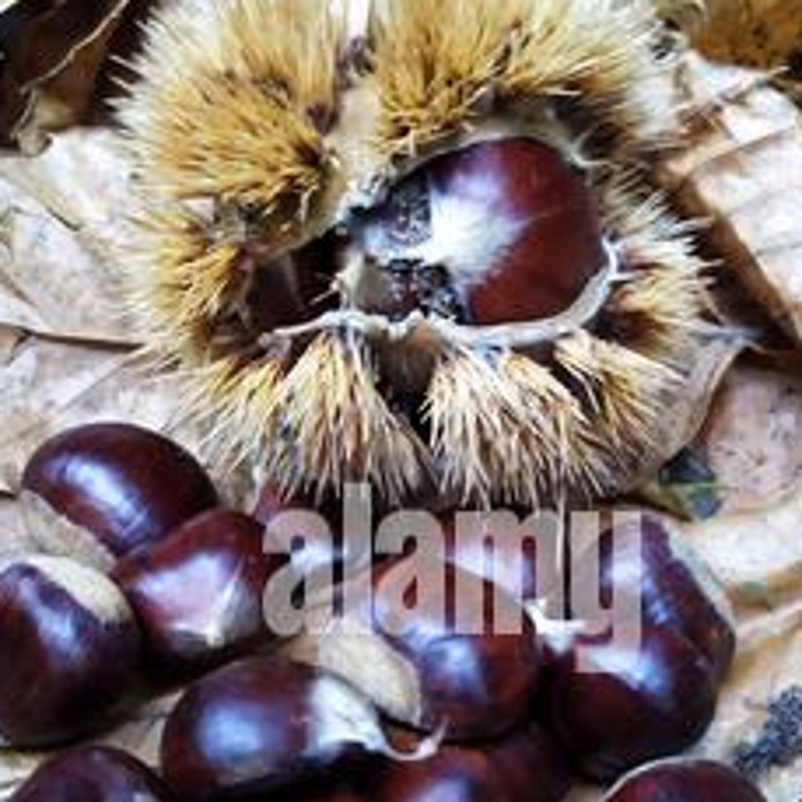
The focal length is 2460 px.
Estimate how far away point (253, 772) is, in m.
0.272
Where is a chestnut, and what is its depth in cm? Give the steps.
Position in the image: (481, 236)
Edge pixels: (362, 260), (597, 211)
Size in the image = sqrt((597 - 362)^2 + (260 - 211)^2) = 240 px
Physical size: about 2.8 cm
Depth = focal length * physical size / size in the image = 2460 * 2.8 / 240 = 28.7 cm
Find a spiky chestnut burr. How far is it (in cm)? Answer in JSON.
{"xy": [411, 222], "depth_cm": 28.9}
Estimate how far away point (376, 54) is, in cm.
28.4
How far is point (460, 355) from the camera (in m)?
0.288
